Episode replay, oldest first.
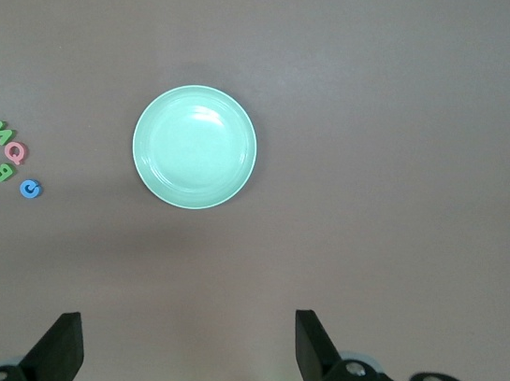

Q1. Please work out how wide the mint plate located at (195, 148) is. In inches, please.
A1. 7.8 inches

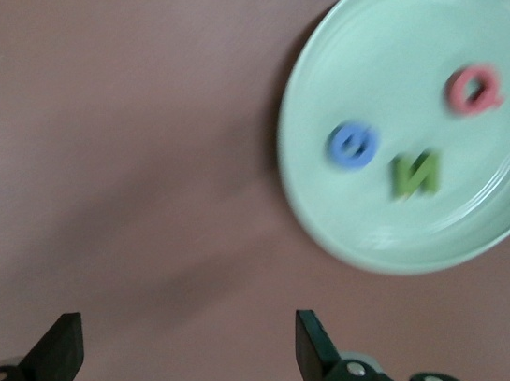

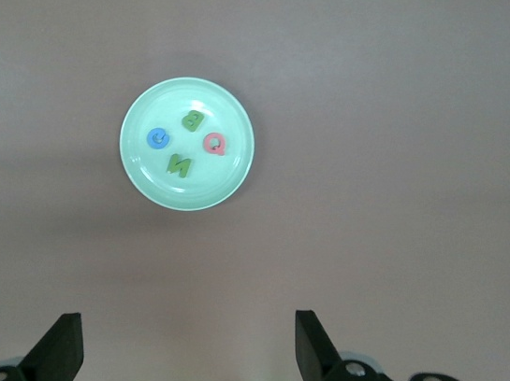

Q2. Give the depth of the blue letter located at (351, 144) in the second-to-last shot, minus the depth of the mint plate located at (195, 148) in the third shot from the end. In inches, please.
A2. -14.2 inches

